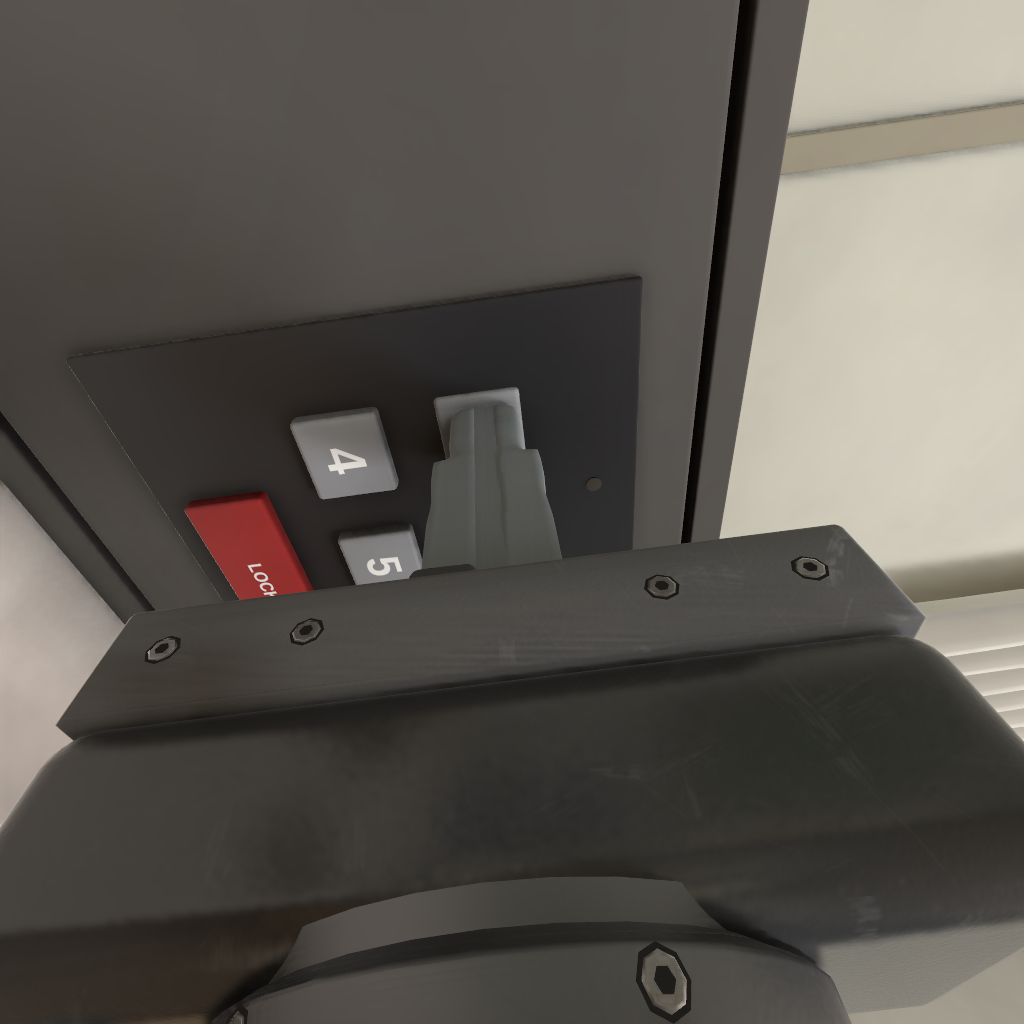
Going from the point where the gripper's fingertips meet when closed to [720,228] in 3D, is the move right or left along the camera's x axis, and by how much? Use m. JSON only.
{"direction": "right", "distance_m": 0.064}

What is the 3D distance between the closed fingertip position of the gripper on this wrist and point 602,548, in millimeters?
66

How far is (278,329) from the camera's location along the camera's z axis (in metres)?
0.14

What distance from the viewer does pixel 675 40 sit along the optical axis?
11.3 centimetres

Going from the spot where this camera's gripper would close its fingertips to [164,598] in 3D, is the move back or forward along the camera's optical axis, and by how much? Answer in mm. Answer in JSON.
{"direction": "forward", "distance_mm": 37}

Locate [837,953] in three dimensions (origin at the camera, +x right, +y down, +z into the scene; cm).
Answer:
(2.9, 4.0, 4.6)

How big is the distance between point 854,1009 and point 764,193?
0.16 metres

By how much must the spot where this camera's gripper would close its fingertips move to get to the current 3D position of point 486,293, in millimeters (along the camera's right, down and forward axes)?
(1, -36, -21)

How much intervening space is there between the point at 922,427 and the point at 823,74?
0.37 m

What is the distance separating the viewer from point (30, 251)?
0.419ft

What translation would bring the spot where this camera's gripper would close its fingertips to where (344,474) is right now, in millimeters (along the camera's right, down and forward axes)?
(-45, 12, 1)

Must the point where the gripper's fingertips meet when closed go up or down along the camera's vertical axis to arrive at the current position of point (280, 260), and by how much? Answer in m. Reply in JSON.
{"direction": "up", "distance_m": 0.041}

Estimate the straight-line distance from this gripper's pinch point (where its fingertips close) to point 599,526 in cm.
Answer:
5.7

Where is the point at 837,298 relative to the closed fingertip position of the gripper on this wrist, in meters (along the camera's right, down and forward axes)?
(0.310, -0.174, 0.316)

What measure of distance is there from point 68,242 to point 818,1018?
191 mm

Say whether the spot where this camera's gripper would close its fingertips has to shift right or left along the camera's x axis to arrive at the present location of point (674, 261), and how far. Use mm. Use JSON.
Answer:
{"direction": "right", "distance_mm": 52}

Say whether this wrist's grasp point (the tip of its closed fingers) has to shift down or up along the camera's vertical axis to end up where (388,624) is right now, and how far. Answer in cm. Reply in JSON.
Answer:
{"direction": "down", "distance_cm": 4.0}

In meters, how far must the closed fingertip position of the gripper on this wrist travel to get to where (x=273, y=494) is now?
0.07

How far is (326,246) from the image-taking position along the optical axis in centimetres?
13.2

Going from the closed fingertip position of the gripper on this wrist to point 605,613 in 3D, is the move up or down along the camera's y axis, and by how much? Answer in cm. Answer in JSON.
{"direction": "down", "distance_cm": 3.8}
